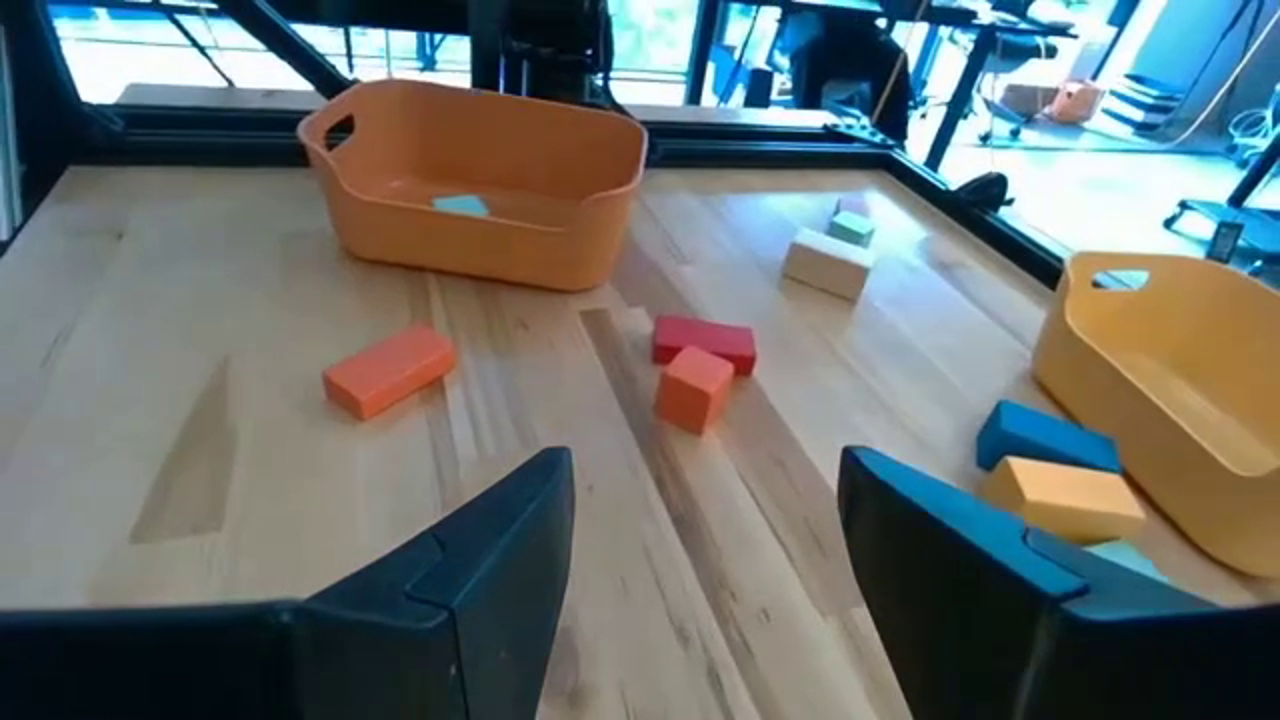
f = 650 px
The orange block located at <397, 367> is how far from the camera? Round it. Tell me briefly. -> Roughly 0.33 m.
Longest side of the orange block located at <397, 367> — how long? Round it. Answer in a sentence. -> It comes to about 0.06 m.
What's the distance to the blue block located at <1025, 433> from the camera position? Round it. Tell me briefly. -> Estimated at 0.34 m.
